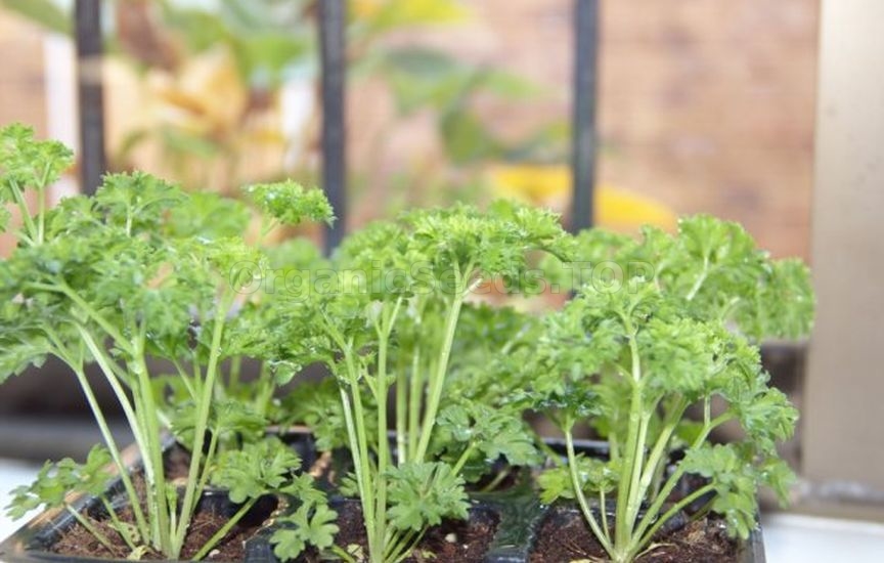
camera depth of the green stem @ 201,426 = 54 centimetres.
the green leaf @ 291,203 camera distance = 53 centimetres.
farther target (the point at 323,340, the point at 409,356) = The point at 409,356.
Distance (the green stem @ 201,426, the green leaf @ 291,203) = 8 centimetres.
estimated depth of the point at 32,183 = 53 centimetres.
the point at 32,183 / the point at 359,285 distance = 11 centimetres.
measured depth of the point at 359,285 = 52 centimetres.
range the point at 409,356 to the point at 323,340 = 11 centimetres.
